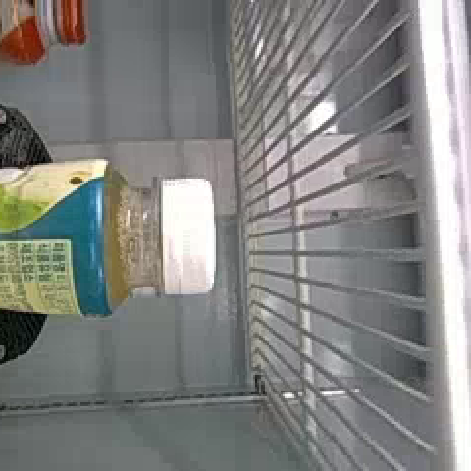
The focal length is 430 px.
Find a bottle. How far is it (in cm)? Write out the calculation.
Position in the image: (42, 240)
Edge pixels: (24, 169), (24, 311)
Span in pixels = 311 − 169 = 142 px
True span ≈ 4.5 cm
Distance = focal length × true span / span in pixels = 430 × 4.5 / 142 = 13.6 cm
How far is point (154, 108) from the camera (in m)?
0.48
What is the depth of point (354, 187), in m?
0.47
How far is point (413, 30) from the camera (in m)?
0.13
